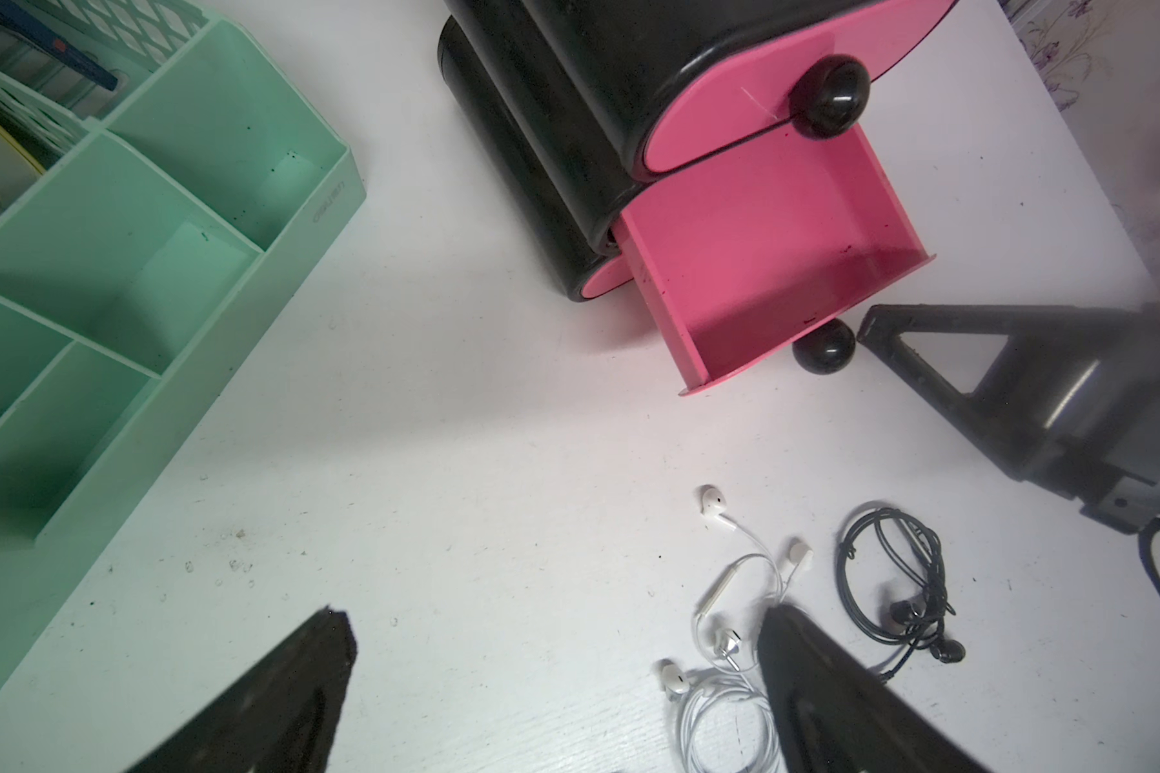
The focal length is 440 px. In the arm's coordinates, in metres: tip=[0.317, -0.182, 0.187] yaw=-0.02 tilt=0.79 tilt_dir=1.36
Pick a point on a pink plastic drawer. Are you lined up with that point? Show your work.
Pink plastic drawer: pixel (770, 235)
Going straight down, the gripper lands at: (505, 563)
Gap right in the image ≈ 0.148 m
Gap up in the image ≈ 0.178 m
Image right, in the arm's axes = (cos(yaw), sin(yaw)) = (cos(-0.02), sin(-0.02)) = (1.000, -0.020)
Image up, in the arm's axes = (-sin(yaw), cos(yaw)) = (0.020, 1.000)
Move = gap right × image right + gap up × image up = 0.148 × (1.000, -0.020) + 0.178 × (0.020, 1.000) = (0.152, 0.175) m
New position = tip + move = (0.317, -0.182) + (0.152, 0.175) = (0.469, -0.007) m
Length of the move = √(0.152² + 0.175²) = 0.232 m
Lined up (within 0.02 m)? 0.232 ≥ 0.02, so no
